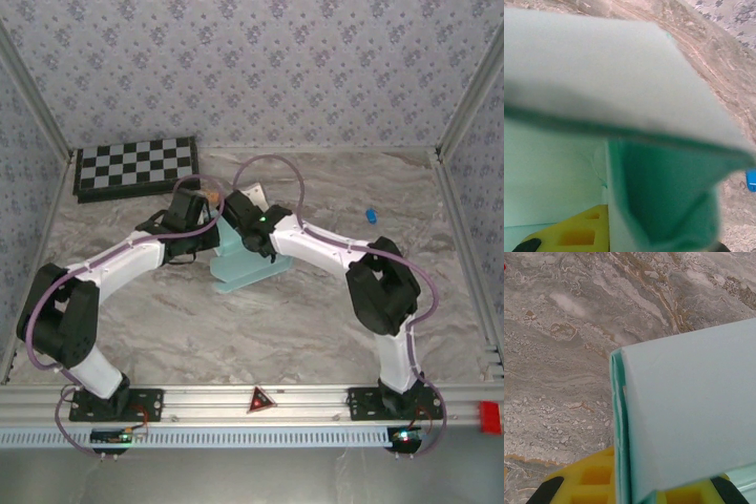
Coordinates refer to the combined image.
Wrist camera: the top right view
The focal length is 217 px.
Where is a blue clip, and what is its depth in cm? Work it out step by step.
Position in the image: (753, 179)
Edges: (751, 169), (753, 192)
Size in pixels = sqrt((753 - 751)^2 + (192 - 169)^2) = 23 px
Physical size: about 3.4 cm
Distance = focal length * physical size / size in pixels = 217 * 3.4 / 23 = 32.1 cm
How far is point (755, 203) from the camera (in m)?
0.323
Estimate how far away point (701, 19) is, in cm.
36.8
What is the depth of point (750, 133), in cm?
35.8
